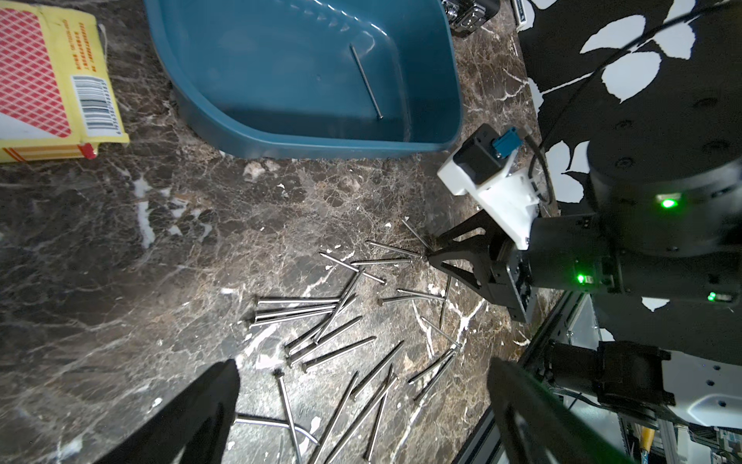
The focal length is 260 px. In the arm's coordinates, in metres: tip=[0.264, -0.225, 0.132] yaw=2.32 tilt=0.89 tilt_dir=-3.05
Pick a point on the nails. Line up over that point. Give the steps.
Nails: at (315, 328)
Spot straight below the gripper: (266, 327)
Error right in the image: about 0.039 m
Error up in the image: about -0.004 m
Image right, in the arm's axes = (cos(yaw), sin(yaw)) = (cos(2.32), sin(2.32)) = (-0.681, 0.732)
Image up, in the arm's axes = (-sin(yaw), cos(yaw)) = (-0.732, -0.681)
Move = error right * image right + error up * image up = 0.039 * (-0.681, 0.732) + (-0.004) * (-0.732, -0.681) = (-0.024, 0.031) m
Target = tip + move = (0.264, -0.225) + (-0.024, 0.031) = (0.240, -0.194) m
Distance to move = sqrt((-0.024)^2 + 0.031^2) = 0.039 m
Already lined up (within 0.02 m)? 0.039 >= 0.02, so no
